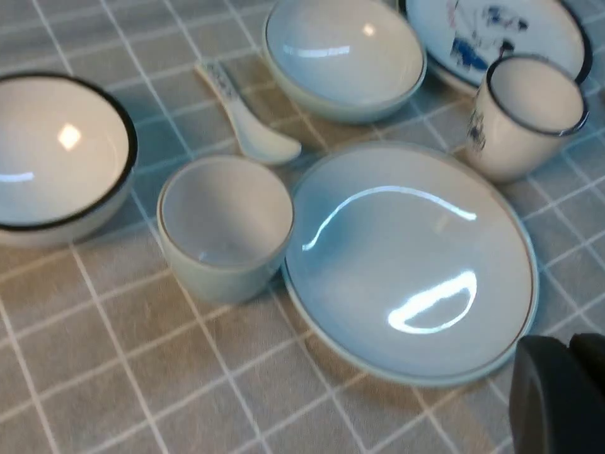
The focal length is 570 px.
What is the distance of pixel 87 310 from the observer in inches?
13.72

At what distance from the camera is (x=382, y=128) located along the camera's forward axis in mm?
463

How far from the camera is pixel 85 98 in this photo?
1.204 ft

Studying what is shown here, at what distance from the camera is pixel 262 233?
0.36m

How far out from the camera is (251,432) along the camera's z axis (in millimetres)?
325

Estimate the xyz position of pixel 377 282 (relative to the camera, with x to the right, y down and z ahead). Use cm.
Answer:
(5.1, 3.7, 38.0)

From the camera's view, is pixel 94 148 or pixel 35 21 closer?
pixel 94 148

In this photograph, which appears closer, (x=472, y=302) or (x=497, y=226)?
(x=472, y=302)

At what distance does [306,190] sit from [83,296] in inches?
6.16

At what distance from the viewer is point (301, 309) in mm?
348

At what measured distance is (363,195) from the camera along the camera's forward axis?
1.356 feet

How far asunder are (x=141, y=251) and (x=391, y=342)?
0.558ft

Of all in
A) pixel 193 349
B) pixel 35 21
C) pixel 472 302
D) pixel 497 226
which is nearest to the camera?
pixel 193 349

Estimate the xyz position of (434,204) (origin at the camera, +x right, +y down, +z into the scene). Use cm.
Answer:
(9.9, -1.7, 42.0)

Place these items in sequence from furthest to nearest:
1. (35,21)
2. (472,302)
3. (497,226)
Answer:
(35,21)
(497,226)
(472,302)

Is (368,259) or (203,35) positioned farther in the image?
(203,35)

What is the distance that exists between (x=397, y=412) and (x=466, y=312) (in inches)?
3.27

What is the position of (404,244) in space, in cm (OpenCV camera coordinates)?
(7.3, 1.2, 39.9)

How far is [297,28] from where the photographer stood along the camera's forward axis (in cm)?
47.8

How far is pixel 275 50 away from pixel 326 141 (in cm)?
8.0

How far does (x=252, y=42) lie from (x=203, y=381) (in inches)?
11.38

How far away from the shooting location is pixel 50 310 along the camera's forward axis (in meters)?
0.35

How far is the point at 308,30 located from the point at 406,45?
83 mm
